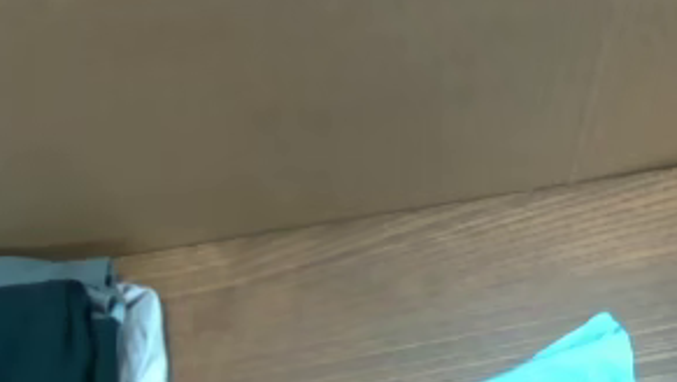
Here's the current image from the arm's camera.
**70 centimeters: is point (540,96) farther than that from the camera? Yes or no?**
no

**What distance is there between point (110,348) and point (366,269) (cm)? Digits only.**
20.8

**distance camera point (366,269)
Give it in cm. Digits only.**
61.2

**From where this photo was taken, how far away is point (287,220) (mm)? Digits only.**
624

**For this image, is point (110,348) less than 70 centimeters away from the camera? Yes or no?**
yes

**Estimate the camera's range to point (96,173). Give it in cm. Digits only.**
53.4

